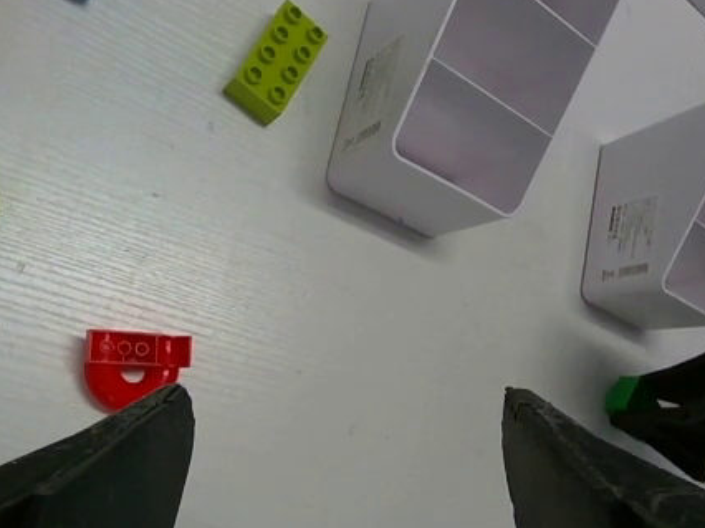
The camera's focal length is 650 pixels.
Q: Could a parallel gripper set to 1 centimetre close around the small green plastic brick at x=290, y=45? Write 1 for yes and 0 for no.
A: 0
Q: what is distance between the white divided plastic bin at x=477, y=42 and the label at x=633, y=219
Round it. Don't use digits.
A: twenty centimetres
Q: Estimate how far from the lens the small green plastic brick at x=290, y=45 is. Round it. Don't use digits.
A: thirty-seven centimetres
